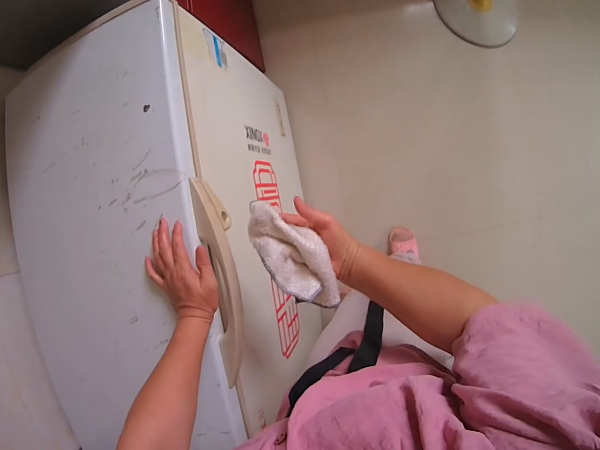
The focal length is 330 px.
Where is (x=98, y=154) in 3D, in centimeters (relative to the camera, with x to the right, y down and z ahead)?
(-34.5, -11.7, 49.1)

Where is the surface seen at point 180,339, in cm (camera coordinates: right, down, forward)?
(-15.3, 15.6, 40.6)

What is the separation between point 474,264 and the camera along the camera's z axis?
1177 mm

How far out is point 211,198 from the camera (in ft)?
1.667

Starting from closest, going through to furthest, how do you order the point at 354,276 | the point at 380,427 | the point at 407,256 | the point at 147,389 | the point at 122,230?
the point at 380,427, the point at 147,389, the point at 354,276, the point at 122,230, the point at 407,256

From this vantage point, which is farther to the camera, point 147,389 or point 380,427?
point 147,389

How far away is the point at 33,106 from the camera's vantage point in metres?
0.515

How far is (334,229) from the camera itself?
44.2 centimetres

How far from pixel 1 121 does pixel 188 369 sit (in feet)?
2.606

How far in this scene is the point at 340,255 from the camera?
44.2 cm

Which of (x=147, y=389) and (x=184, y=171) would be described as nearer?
(x=147, y=389)

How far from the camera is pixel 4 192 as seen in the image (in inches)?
22.70

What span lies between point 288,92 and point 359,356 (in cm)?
115.1

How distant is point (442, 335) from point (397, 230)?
34.31 inches

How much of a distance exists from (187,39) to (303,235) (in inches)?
16.62

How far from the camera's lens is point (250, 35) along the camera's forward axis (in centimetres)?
116.9

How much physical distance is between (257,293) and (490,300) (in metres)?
0.503

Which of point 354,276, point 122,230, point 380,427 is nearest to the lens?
point 380,427

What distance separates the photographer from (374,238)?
123.0 centimetres

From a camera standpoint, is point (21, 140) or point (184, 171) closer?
point (184, 171)

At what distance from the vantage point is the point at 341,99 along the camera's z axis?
4.033 ft

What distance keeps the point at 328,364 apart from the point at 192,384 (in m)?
0.189

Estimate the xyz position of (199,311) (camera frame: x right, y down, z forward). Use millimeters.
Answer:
(-134, 121, 433)
